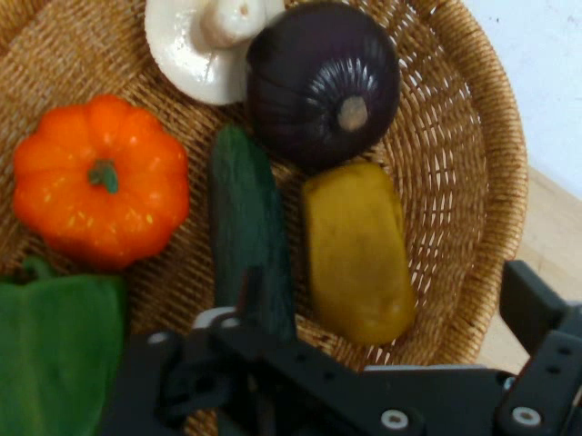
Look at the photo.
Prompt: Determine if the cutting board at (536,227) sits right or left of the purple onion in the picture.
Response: right

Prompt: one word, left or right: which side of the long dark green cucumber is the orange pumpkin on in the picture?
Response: left

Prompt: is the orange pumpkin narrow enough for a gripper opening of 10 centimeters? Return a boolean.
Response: true

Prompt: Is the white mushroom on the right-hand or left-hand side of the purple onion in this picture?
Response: left

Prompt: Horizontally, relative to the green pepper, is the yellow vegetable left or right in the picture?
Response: right

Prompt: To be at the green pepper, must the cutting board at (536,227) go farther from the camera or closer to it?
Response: closer

